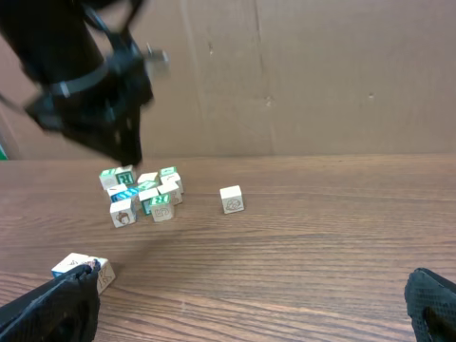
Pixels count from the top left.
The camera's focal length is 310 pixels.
<question>Which way, left or right in the camera's view, would the green-lettered cube at (x=161, y=207) move if kicked on the side turned away from the turtle drawing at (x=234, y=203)?</question>
<answer>Right</answer>
<question>If a card slides sideways across the lens and the turtle drawing is still visible after the green-lettered cube at (x=161, y=207) is hidden, which side did the card come from, left or right?</question>
<answer>Left</answer>
